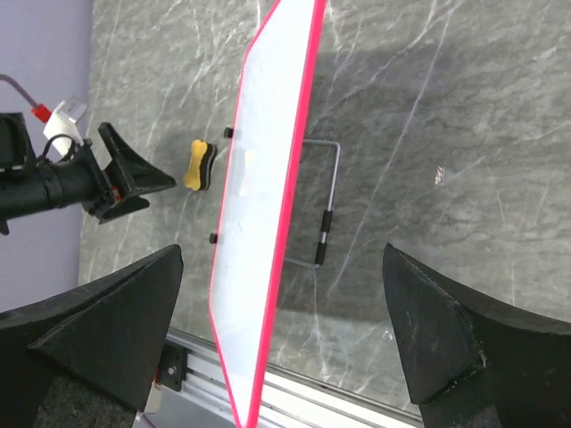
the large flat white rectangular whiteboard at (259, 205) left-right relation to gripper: Left.
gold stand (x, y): Not in the image.
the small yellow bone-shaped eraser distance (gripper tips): 0.402 metres.
